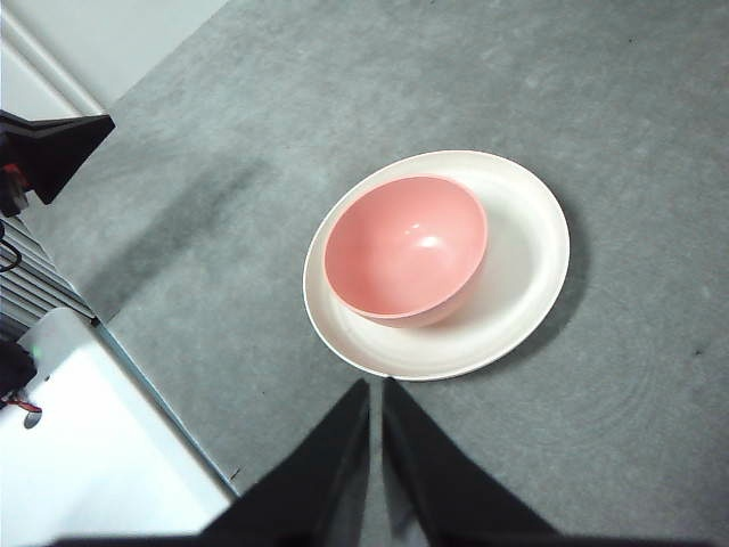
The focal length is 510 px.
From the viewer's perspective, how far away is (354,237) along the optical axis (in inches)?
15.64

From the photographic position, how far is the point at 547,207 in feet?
1.235

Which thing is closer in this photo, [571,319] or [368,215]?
[571,319]

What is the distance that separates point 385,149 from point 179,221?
22.9 cm

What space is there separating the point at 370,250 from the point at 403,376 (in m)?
0.108

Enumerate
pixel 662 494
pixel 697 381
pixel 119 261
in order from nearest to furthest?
pixel 662 494
pixel 697 381
pixel 119 261

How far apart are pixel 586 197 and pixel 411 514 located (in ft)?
1.174

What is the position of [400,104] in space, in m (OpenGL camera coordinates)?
(0.027, 0.170, -0.521)

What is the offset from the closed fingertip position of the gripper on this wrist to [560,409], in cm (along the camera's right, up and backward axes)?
(11.5, -5.5, -19.5)

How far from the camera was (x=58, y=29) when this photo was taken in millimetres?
1187

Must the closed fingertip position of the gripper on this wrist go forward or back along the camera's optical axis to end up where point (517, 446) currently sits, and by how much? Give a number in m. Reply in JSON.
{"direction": "forward", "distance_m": 0.193}

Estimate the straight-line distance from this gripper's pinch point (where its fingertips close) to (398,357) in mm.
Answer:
244

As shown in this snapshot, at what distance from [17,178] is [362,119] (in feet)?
1.010

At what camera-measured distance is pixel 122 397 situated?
438 mm

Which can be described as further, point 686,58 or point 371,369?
point 686,58

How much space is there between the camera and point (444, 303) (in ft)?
1.073

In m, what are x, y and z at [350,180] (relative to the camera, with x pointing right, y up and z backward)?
(-0.022, 0.087, -0.488)

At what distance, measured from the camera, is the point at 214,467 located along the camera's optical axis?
0.380 m

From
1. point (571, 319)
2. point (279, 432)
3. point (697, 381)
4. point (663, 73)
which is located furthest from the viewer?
point (663, 73)

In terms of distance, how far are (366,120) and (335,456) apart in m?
0.478

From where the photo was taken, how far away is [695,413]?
0.294m

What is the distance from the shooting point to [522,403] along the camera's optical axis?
328mm

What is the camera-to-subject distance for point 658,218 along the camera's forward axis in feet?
1.188

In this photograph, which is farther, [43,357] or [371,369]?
[43,357]

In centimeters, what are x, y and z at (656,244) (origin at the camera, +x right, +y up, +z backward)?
(19.3, 1.9, -35.2)

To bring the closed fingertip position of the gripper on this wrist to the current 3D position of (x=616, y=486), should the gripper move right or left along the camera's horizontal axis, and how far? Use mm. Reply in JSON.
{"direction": "right", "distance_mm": 135}

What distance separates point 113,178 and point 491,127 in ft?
1.477
